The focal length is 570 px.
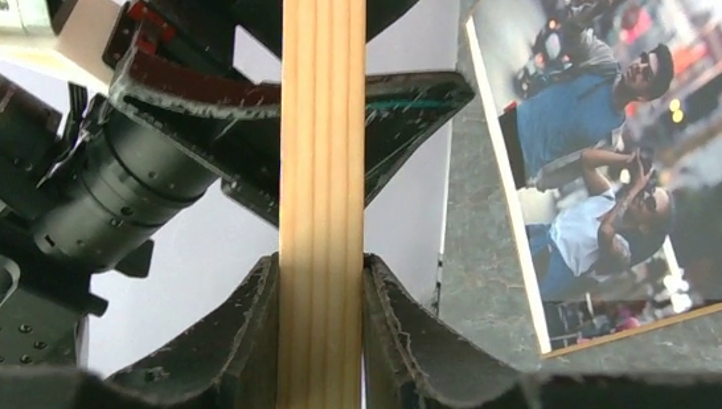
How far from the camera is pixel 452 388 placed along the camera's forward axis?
2.65 inches

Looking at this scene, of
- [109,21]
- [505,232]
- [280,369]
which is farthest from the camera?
[505,232]

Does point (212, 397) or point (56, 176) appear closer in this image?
point (212, 397)

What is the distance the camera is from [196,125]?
0.609ft

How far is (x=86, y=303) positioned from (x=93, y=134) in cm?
9.0

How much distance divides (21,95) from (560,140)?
1.455 feet

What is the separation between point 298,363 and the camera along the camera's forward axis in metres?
0.130

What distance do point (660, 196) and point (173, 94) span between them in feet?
1.243

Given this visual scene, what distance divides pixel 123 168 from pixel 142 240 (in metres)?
0.050

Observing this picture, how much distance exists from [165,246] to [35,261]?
46.6 centimetres

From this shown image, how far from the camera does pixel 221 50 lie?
25.1cm

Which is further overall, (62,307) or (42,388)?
(62,307)

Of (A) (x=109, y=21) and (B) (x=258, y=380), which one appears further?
(A) (x=109, y=21)

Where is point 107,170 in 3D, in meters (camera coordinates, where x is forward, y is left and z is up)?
(0.243, 0.111, 0.015)

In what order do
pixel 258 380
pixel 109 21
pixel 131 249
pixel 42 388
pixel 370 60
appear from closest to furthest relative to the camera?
pixel 42 388, pixel 258 380, pixel 109 21, pixel 131 249, pixel 370 60

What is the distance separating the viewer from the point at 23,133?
239 mm

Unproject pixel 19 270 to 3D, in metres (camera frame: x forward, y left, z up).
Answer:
(0.259, 0.161, -0.031)

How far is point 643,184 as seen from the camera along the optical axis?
446 millimetres

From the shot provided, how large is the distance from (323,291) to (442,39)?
27.68 inches

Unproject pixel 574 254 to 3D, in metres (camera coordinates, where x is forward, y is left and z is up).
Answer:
(0.515, -0.187, -0.044)

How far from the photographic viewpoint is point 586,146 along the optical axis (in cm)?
50.4

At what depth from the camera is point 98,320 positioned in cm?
70.7

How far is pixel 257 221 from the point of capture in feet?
2.485
